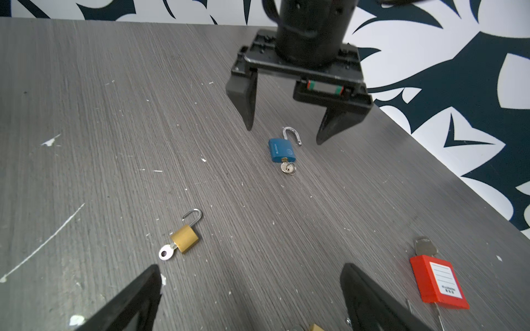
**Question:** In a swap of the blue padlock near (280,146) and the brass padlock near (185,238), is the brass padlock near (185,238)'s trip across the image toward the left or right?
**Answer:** right

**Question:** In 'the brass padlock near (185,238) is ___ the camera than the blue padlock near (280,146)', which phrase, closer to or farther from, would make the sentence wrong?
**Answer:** farther from

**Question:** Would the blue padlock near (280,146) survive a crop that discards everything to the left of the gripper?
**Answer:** yes

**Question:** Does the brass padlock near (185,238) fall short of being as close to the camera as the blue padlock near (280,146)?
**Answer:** no

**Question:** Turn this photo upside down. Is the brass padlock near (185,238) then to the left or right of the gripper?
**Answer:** right

